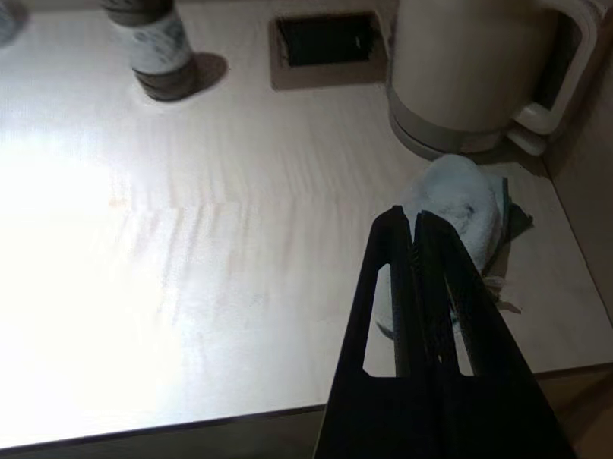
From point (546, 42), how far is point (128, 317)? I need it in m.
0.408 meters
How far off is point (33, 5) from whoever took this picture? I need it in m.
0.660 meters
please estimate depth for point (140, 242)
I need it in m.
0.467 meters
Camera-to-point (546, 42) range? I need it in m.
0.370 meters
